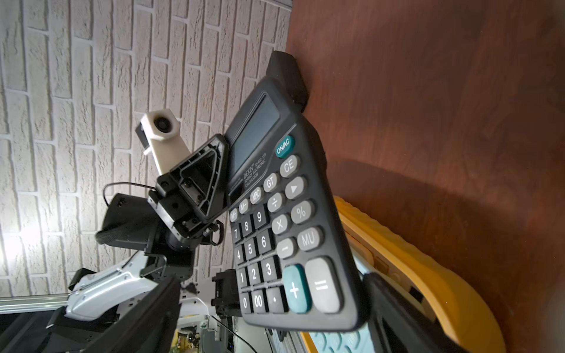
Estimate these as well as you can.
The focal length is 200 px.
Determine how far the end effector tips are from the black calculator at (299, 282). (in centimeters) The gap is 2.6 centimeters.
